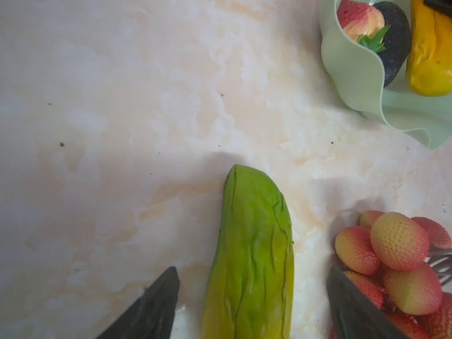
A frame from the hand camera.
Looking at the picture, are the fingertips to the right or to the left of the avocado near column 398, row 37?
Left.
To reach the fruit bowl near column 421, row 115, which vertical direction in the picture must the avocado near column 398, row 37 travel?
Down.
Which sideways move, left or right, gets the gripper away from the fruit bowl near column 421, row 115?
Left.
